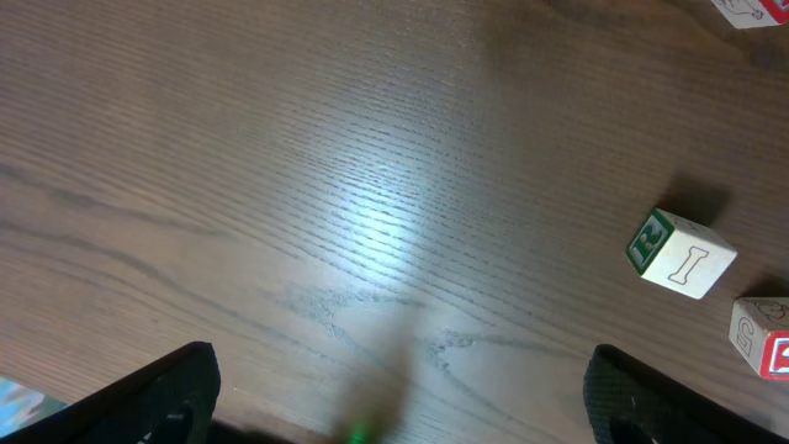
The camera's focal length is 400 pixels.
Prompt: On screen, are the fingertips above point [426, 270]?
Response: No.

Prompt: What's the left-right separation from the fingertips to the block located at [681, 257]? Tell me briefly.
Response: 13.6 centimeters to the right, roughly.

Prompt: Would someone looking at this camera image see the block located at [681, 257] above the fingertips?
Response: Yes.

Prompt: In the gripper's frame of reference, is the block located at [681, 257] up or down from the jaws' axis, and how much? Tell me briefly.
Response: Move the gripper 2.6 centimeters down.

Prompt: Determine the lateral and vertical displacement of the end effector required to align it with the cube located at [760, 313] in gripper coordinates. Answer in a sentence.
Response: Move the gripper 19.0 centimeters to the right and 6.2 centimeters down.

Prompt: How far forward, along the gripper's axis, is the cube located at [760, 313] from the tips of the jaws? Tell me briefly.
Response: Roughly 9.5 centimeters ahead of the tips.

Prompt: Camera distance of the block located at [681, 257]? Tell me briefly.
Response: Looks like 18.9 centimeters.

